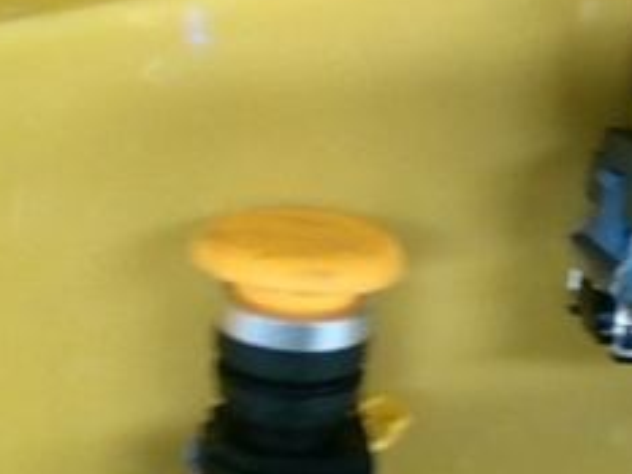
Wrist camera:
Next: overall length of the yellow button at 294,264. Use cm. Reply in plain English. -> I'd put the yellow button at 294,264 at 3.6 cm.
